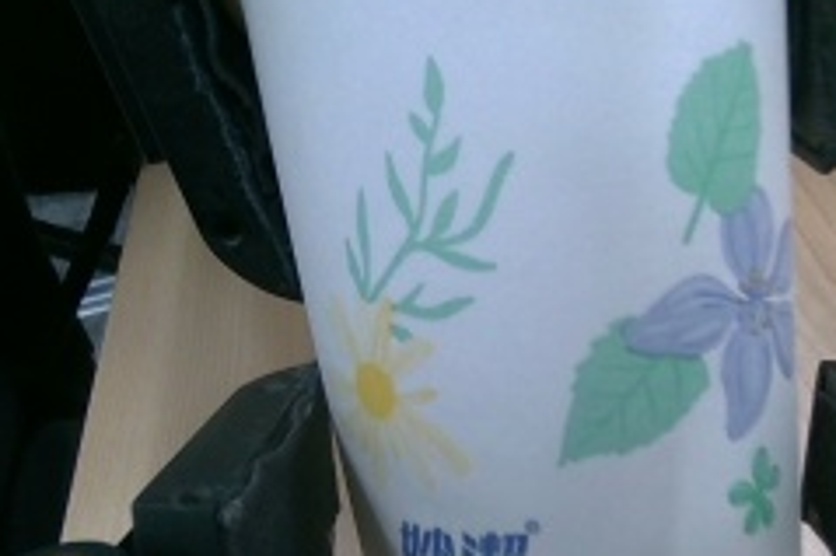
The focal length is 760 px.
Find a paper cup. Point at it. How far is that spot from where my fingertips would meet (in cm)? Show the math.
Where the fingertips would meet: at (569, 418), depth: about 11.2 cm
Paper cup: at (529, 103), depth: about 5.5 cm
Forward = object depth - fingertip depth = 5.5 - 11.2 = -5.7 cm
Right of the fingertips: about -0.7 cm
Down from the fingertips: about -2.6 cm
Total distance = sqrt(forward^2 + right^2 + down^2) = sqrt((-5.7)^2 + (-0.7)^2 + (-2.6)^2) = 6.3 cm
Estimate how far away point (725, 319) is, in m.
0.06
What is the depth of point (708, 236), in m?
0.06
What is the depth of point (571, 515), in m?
0.06
